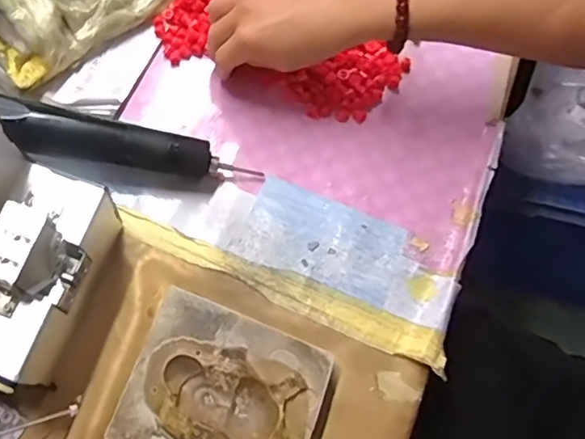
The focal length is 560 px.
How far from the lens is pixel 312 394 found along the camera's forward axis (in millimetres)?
373

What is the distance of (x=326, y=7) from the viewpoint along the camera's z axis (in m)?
0.377

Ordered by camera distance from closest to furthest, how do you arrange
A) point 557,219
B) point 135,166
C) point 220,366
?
point 220,366, point 135,166, point 557,219

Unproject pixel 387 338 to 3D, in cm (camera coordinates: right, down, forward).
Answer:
(6.0, 7.9, 41.5)

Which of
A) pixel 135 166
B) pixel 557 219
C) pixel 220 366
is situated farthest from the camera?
pixel 557 219

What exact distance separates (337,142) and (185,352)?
0.663 ft

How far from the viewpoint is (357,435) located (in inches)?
15.53

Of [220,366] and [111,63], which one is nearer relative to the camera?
[220,366]

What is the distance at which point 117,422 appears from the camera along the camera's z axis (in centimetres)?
35.0

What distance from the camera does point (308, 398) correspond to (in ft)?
1.220

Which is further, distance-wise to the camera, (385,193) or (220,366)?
(385,193)

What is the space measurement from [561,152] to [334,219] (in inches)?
22.35

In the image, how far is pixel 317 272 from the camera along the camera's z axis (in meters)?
0.421

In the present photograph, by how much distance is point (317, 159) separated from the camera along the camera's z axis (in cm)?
44.6

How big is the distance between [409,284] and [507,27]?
181 mm

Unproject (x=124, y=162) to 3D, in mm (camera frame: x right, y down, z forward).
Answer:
(-125, -42, 395)

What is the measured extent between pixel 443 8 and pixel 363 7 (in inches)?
1.89

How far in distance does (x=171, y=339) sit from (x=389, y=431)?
153 millimetres

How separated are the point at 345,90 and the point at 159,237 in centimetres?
19.0

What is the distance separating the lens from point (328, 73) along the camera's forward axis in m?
0.460

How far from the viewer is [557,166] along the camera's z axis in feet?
2.912

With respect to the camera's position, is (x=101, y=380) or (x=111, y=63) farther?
(x=111, y=63)

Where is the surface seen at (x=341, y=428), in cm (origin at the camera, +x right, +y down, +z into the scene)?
(2.7, 13.4, 39.4)
